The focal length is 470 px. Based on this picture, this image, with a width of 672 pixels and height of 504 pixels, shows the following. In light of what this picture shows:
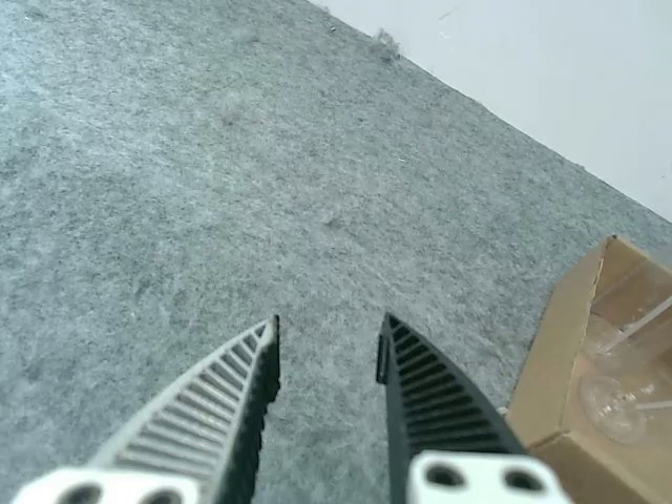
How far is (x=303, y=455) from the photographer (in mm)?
234

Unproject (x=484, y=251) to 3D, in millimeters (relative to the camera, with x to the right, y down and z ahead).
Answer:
(116, -4, 362)

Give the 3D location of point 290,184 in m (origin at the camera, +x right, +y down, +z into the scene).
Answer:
(-0.030, -0.051, 0.335)

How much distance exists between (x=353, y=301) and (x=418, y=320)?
45 millimetres

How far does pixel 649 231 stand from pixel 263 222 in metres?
0.38

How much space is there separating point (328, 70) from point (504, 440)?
1.370 feet

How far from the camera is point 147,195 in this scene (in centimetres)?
30.0

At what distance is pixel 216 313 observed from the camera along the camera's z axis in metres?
0.27

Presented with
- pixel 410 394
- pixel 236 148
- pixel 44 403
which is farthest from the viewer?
pixel 236 148

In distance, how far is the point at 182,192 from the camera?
0.994ft

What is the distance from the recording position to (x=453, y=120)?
1.526 feet

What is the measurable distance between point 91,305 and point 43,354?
0.109 ft

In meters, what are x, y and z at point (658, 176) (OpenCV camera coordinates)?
(0.340, -0.084, 0.496)

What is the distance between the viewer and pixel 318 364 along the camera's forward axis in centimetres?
26.6

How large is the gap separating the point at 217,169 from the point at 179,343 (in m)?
0.14

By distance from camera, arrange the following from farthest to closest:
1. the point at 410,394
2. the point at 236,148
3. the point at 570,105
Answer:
the point at 570,105, the point at 236,148, the point at 410,394

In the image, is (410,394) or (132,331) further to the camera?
(132,331)

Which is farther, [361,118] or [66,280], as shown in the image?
[361,118]

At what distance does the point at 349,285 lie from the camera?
30.3 centimetres

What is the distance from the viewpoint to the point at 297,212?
32.2 centimetres

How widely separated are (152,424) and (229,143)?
0.947 ft

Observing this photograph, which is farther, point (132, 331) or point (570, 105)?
point (570, 105)

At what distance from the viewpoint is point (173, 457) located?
0.278 ft
